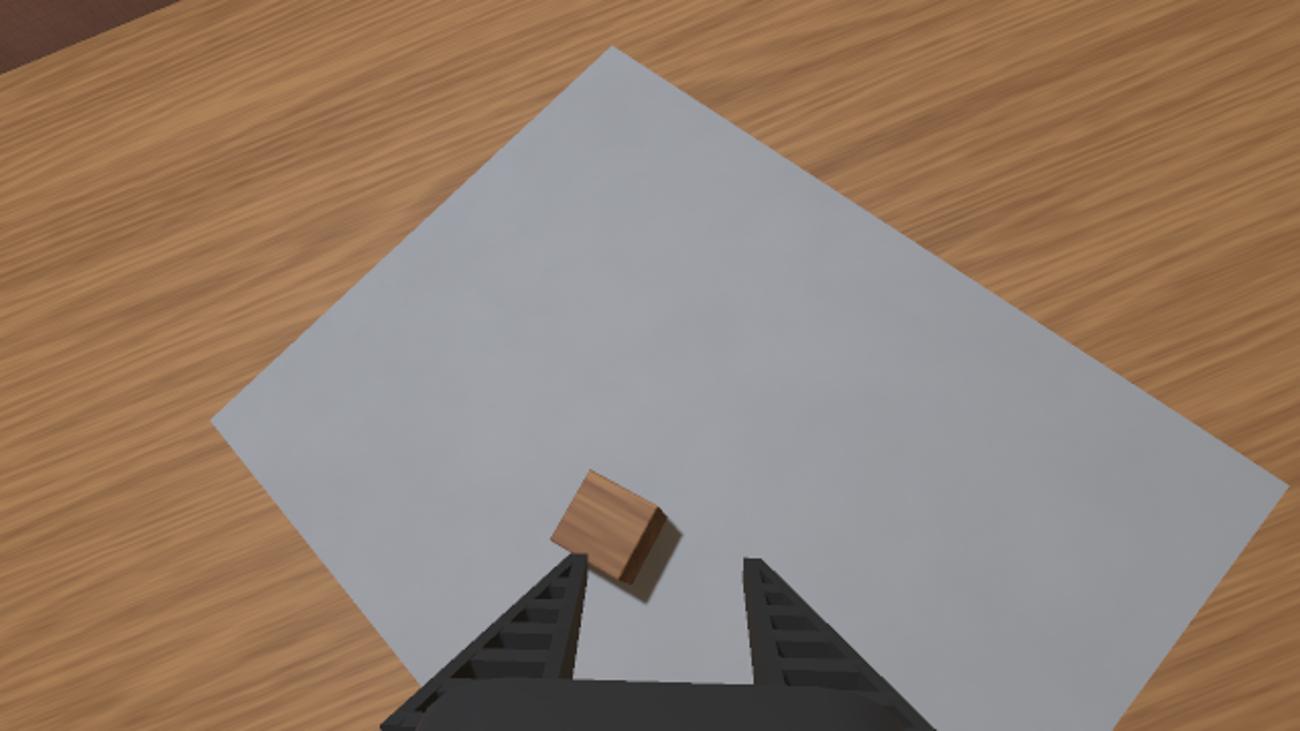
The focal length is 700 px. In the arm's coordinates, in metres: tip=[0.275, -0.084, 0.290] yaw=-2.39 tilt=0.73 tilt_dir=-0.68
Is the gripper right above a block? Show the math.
Block: at (610, 526)
Going straight down, the gripper lands at: (718, 599)
Gap right in the image ≈ -0.047 m
Gap up in the image ≈ 0.030 m
Image right, in the arm's axes = (cos(yaw), sin(yaw)) = (cos(-2.39), sin(-2.39)) = (-0.731, -0.683)
Image up, in the arm's axes = (-sin(yaw), cos(yaw)) = (0.683, -0.731)
Move = gap right × image right + gap up × image up = -0.047 × (-0.731, -0.683) + 0.030 × (0.683, -0.731) = (0.055, 0.010) m
New position = tip + move = (0.275, -0.084) + (0.055, 0.010) = (0.330, -0.074) m
Length of the move = √(0.055² + 0.010²) = 0.056 m
Lined up (within 0.02 m)? 0.056 ≥ 0.02, so no
